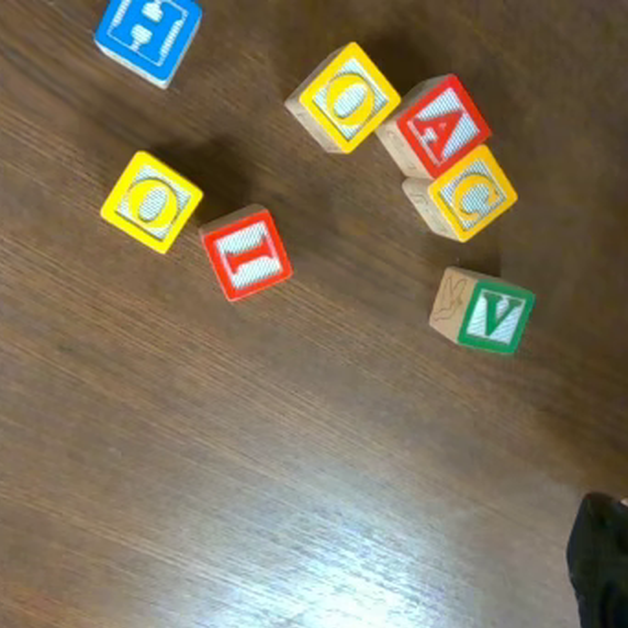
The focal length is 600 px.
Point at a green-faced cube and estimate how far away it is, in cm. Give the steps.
Position in the image: (482, 311)
Edge pixels: (438, 296), (522, 328)
Apparent size = √((522 − 438)² + (328 − 296)²) = 90 px
True size ≈ 3.9 cm
Depth = focal length × true size ÷ apparent size = 600 × 3.9 ÷ 90 = 26.0 cm
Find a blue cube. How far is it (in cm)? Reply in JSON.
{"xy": [147, 30], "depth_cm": 21.7}
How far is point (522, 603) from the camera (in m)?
0.353
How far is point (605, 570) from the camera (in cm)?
8.0
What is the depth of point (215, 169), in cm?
26.4
